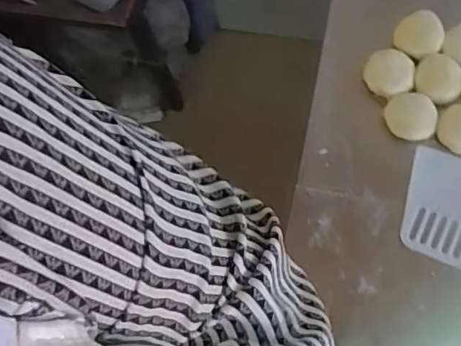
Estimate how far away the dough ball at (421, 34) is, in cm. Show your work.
Opposite edges: (392, 34), (445, 34)
Physical size ≈ 6.0 cm
Apparent size = 445 - 392 = 53 px
Focal length ≈ 550 px
Distance = focal length · physical size / apparent size = 550 · 6.0 / 53 = 62.3 cm
